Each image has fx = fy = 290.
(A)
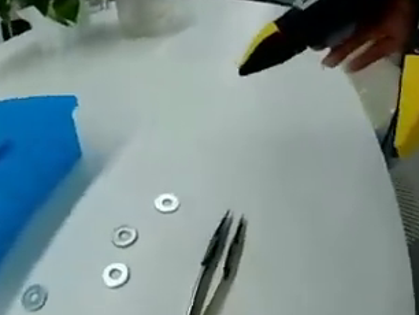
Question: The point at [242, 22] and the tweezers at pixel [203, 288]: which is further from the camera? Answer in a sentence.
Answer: My answer is the point at [242, 22].

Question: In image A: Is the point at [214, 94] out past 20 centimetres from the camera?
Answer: yes

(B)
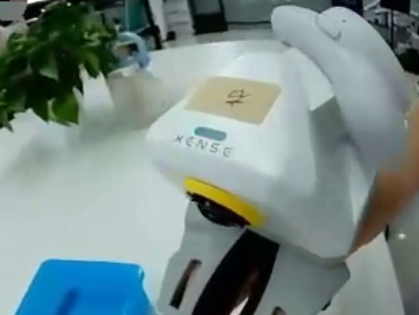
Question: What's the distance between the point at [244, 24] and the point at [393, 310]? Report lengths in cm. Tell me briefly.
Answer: About 602.1 centimetres apart.

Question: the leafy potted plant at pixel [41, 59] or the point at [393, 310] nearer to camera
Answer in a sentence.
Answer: It's the point at [393, 310].

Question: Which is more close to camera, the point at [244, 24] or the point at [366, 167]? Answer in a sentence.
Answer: That's the point at [366, 167].

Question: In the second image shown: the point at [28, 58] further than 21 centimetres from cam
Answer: yes

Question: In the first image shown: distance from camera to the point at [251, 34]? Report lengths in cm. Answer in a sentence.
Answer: Its depth is about 64.3 centimetres.

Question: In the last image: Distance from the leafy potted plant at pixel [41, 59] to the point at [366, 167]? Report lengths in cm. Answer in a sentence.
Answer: That's roughly 57.0 centimetres.

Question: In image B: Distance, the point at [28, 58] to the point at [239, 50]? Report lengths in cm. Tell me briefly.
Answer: 100.0 centimetres

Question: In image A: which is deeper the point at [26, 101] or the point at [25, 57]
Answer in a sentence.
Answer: My answer is the point at [25, 57].

